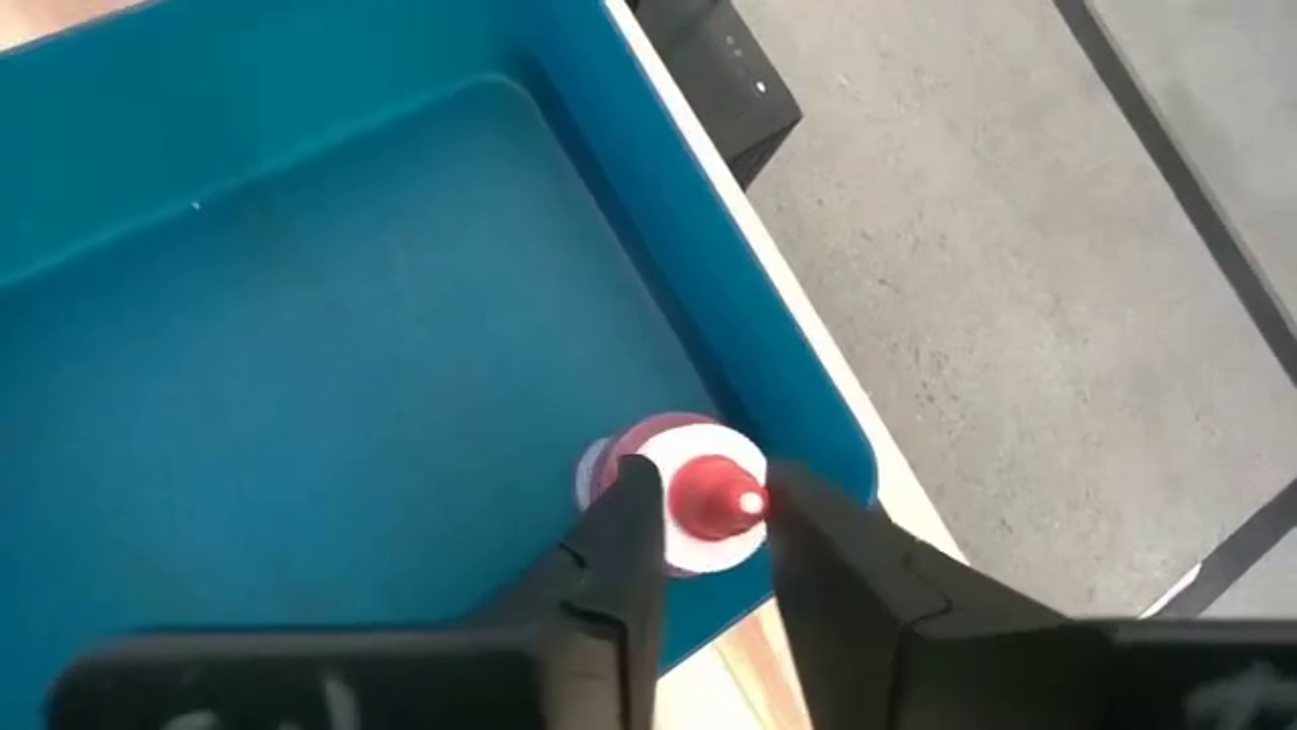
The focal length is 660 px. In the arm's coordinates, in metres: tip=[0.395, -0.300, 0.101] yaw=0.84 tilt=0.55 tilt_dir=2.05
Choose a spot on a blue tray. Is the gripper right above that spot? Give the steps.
Blue tray: pixel (379, 264)
Spot straight below the gripper: (710, 481)
Gap right in the image ~ -0.075 m
Gap up in the image ~ 0.066 m
Image right, in the arm's axes = (cos(yaw), sin(yaw)) = (cos(0.84), sin(0.84)) = (0.667, 0.745)
Image up, in the arm's axes = (-sin(yaw), cos(yaw)) = (-0.745, 0.667)
Move = gap right * image right + gap up * image up = -0.075 * (0.667, 0.745) + 0.066 * (-0.745, 0.667) = (-0.099, -0.012) m
Target = tip + move = (0.395, -0.300) + (-0.099, -0.012) = (0.296, -0.312) m
Length of the move = sqrt((-0.099)**2 + (-0.012)**2) = 0.100 m
Lined up (within 0.02 m)? 0.100 >= 0.02, so no
